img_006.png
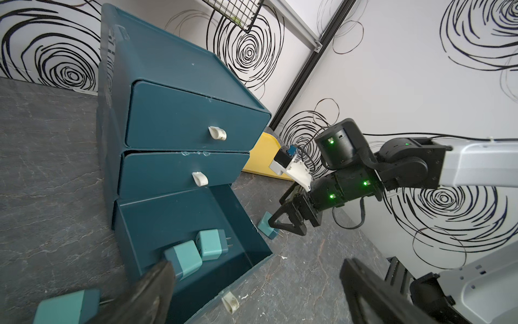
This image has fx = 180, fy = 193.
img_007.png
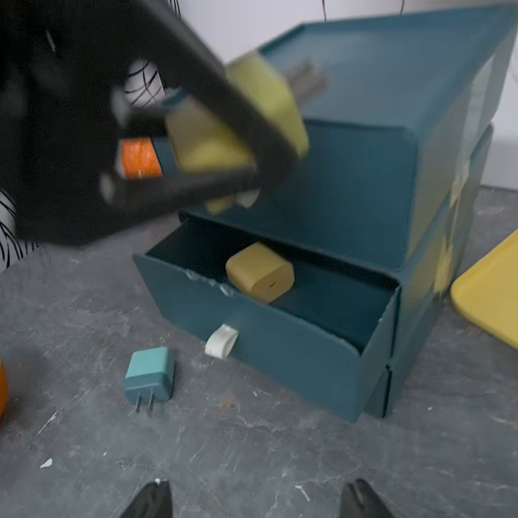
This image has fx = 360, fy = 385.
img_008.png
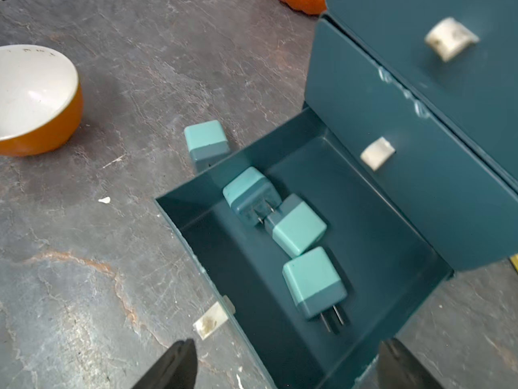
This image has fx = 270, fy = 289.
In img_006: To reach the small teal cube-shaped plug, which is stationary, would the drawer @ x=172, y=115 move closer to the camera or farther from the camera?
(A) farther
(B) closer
A
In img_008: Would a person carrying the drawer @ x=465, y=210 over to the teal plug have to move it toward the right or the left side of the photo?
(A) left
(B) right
A
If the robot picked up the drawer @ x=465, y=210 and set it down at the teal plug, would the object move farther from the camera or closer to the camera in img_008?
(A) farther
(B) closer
A
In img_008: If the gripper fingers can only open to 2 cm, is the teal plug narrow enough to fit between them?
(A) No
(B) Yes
A
